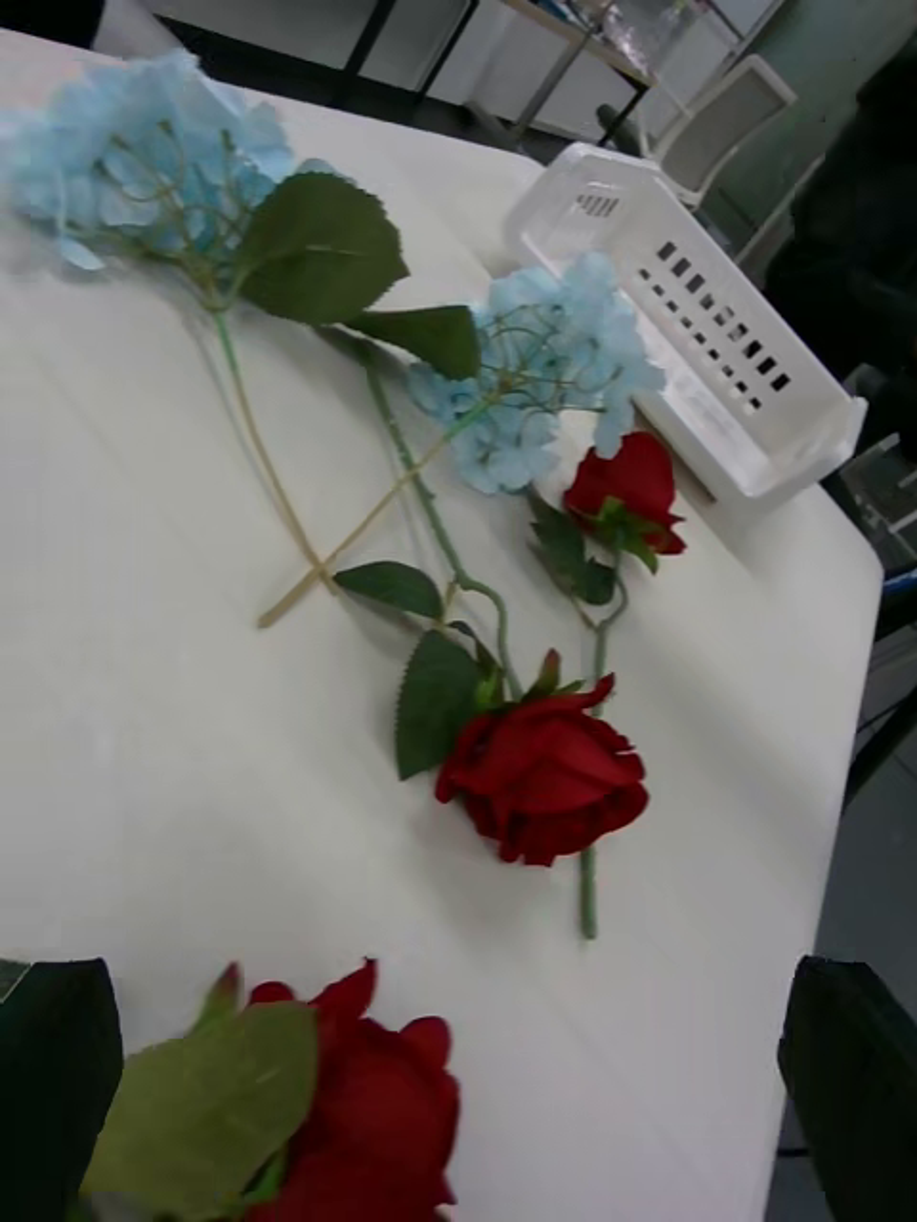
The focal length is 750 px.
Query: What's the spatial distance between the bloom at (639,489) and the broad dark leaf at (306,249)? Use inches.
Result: Best guess: 9.9 in.
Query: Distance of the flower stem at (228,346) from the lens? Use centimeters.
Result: 40.2 cm or so.
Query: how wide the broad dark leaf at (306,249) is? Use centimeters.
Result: Looks like 8.8 cm.
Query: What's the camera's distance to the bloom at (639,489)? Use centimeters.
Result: Somewhere near 49.7 cm.
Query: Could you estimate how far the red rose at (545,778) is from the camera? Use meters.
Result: Depth: 0.293 m.
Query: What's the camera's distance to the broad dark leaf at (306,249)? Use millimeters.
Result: It's roughly 410 mm from the lens.
